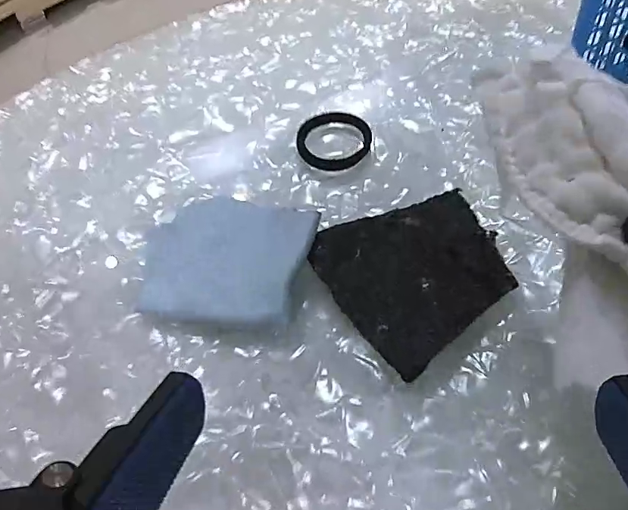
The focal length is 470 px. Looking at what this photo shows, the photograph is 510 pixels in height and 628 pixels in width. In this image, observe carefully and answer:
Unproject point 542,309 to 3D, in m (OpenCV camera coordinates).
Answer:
(0.124, 0.031, 0.232)

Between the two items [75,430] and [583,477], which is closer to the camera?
[583,477]

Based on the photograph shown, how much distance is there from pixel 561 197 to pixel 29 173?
0.347 metres

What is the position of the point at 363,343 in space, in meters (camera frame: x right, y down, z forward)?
(0.024, 0.045, 0.232)

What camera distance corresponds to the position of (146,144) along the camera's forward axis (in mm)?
306

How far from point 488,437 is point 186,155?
24.8cm

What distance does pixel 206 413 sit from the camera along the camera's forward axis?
0.720 ft

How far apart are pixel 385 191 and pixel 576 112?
133 mm

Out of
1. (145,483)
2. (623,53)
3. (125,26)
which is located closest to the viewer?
(145,483)

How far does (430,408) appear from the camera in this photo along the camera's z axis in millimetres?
214

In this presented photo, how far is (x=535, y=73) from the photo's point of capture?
17.2cm

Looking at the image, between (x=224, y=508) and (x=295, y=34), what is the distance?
34.1 centimetres

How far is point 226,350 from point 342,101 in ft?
0.613

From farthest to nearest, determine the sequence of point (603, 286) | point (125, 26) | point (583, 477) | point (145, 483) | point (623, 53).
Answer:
point (125, 26), point (623, 53), point (583, 477), point (603, 286), point (145, 483)

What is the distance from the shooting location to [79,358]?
23.5 cm

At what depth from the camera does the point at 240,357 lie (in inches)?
9.16

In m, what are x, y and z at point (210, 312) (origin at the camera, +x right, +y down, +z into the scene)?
(-0.055, 0.030, 0.238)

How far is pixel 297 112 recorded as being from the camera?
1.018 feet

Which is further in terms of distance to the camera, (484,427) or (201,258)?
(201,258)

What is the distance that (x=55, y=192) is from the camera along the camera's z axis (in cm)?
29.1

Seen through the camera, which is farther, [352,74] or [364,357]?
[352,74]

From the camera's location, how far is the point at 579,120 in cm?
15.6

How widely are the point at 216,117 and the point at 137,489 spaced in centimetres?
27.3
